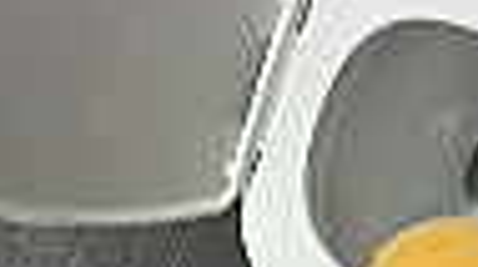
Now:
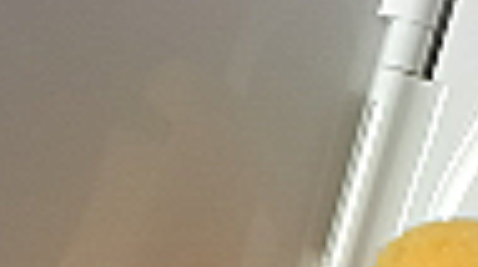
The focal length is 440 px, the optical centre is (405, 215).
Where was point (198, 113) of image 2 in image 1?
[186, 33]
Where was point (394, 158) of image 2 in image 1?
[282, 71]
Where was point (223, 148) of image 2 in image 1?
[196, 52]
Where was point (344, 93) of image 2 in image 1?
[260, 36]
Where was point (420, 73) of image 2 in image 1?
[294, 28]
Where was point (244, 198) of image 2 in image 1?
[204, 81]
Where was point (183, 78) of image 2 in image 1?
[181, 15]
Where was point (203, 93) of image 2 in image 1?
[189, 24]
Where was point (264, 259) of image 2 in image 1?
[212, 117]
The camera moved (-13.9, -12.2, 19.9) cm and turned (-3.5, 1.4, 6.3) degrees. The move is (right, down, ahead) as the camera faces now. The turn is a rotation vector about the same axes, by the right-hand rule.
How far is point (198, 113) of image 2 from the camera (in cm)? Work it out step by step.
In image 1: (186, 33)
Lens distortion: small
Corrected for the turn = (186, 33) rotated by (3.5, -1.4, -6.3) degrees = (145, 25)
Parallax in y = 25 − 113 = -88 px
Pixels from centre = 25 − 215 = -190 px
Depth = (focal length × move down − pixels from centre × move ahead) ÷ parallax = (440 × (-12.2) − (-190) × 19.9) ÷ (-88) = (-5368 − (-3781)) ÷ (-88) = -1587 ÷ (-88) = 18.0 cm
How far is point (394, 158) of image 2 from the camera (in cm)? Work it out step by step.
In image 1: (282, 71)
Lens distortion: small
Corrected for the turn = (282, 71) rotated by (3.5, -1.4, -6.3) degrees = (251, 55)
Parallax in x = 251 − 394 = -143 px
Pixels from centre = 251 − 405 = -154 px
Depth = (focal length × move right − pixels from centre × move ahead) ÷ parallax = (440 × (-13.9) − (-154) × 19.9) ÷ (-143) = (-6116 − (-3064.6)) ÷ (-143) = -3051.4 ÷ (-143) = 21.3 cm
